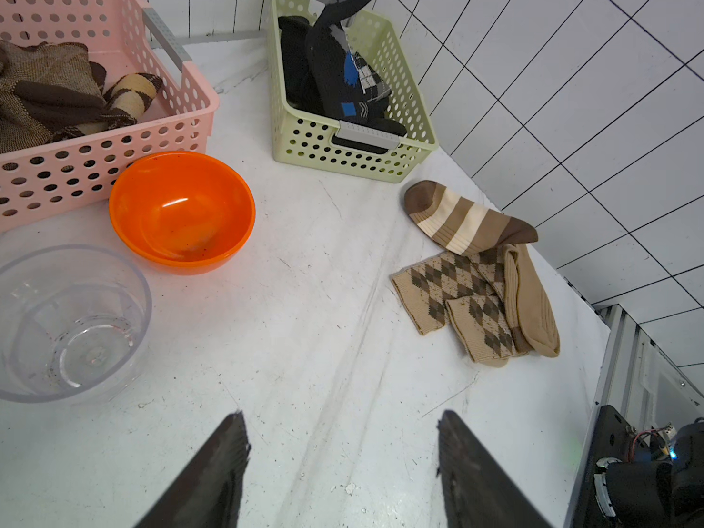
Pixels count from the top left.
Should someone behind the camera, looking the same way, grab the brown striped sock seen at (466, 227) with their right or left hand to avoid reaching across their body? right
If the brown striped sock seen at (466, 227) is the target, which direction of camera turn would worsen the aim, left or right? left
